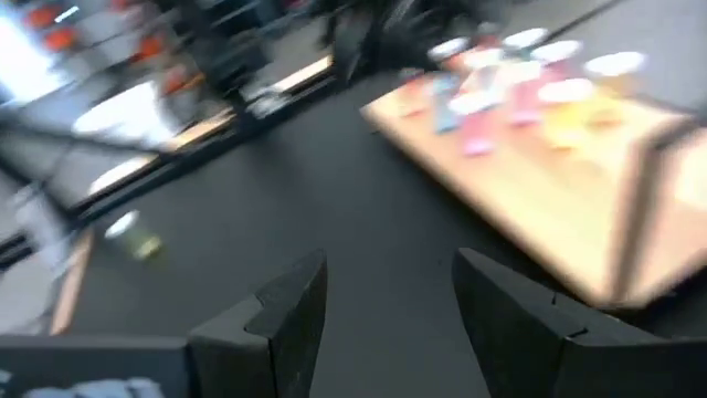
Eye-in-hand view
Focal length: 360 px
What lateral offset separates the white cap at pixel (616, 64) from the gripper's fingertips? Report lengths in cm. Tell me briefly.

For the white cap at pixel (616, 64): 22.0 centimetres right.

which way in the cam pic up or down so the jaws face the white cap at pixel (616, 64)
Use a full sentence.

Shift up, then it points at the white cap at pixel (616, 64).

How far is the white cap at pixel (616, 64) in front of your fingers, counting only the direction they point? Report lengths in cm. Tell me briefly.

Something like 23.9 centimetres.

